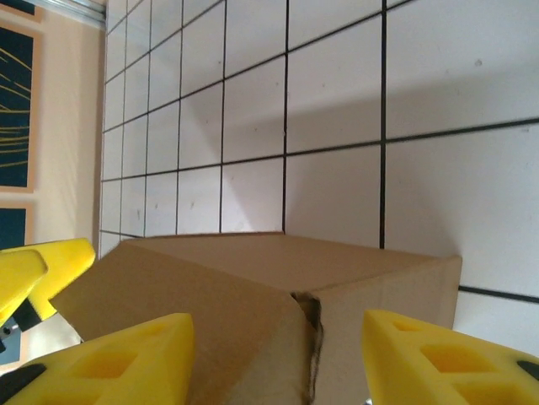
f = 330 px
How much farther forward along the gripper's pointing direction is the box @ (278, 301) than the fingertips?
1.3 cm
